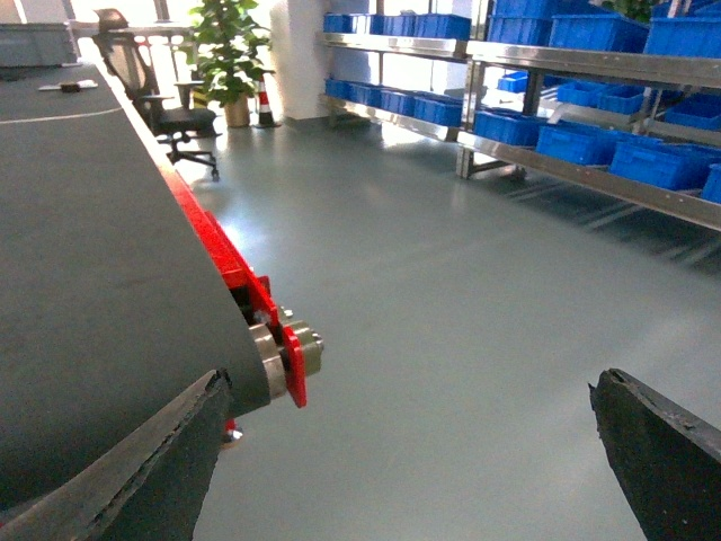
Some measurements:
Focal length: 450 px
[request] If you measured from the camera, how much farther would the spot at pixel 220,307 be than the spot at pixel 68,381, in centimeters?
[reply] 9.9
[request] If you measured from the camera, how much farther would the spot at pixel 162,389 be than the spot at pixel 135,468, in centimeters?
[reply] 35.1
[request] If you measured from the camera, how much farther would the spot at pixel 116,290 be than the spot at pixel 670,499, in centimeters?
[reply] 46.3
